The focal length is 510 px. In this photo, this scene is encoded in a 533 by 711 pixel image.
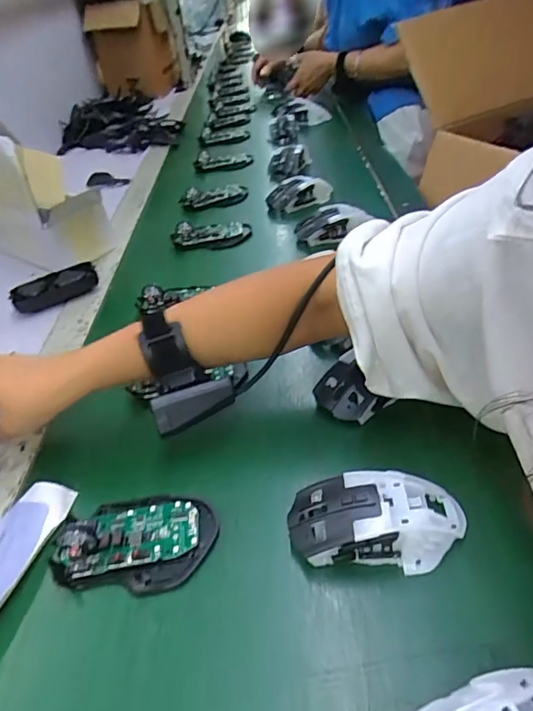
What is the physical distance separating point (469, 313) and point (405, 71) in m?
1.232

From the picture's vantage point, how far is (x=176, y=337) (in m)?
0.392

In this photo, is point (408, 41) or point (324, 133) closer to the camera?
point (408, 41)

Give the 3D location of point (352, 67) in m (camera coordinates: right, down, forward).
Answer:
(0.225, -0.753, 1.324)

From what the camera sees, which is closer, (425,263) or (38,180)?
(425,263)

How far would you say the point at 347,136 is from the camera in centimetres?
127.5

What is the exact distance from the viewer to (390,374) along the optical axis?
1.170 feet

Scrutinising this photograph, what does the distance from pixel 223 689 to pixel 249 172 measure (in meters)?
0.889

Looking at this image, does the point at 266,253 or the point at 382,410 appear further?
the point at 266,253

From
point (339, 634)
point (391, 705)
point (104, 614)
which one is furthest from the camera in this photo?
point (104, 614)

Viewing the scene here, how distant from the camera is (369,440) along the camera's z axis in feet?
1.392

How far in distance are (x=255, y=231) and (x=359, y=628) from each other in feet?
1.906

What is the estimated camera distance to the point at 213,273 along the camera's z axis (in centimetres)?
74.0

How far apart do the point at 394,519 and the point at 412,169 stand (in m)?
1.242

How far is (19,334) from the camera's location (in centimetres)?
62.9

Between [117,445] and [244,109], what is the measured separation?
1253 millimetres

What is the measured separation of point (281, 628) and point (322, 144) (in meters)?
1.126

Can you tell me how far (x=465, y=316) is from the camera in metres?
0.300

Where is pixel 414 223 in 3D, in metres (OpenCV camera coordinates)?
(0.099, -0.088, 0.340)

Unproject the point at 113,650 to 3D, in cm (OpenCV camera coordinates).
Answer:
(-9.7, 18.7, 32.1)

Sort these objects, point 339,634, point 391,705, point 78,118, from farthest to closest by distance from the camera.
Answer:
point 78,118 > point 339,634 > point 391,705

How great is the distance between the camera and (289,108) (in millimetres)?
1288

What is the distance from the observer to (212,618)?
0.331 metres
